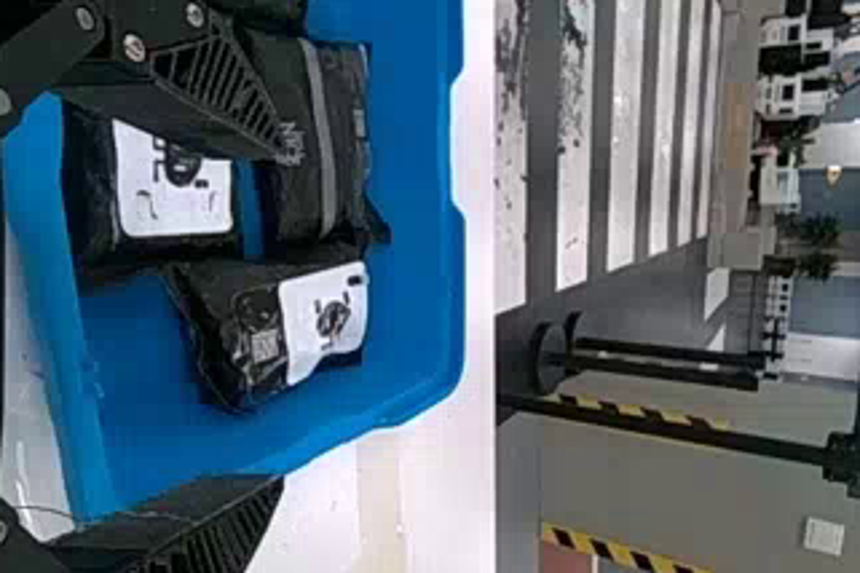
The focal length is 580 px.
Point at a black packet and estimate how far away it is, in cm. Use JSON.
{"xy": [274, 317], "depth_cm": 28.0}
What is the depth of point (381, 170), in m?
0.367
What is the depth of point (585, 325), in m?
3.099
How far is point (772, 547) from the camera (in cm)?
225.0
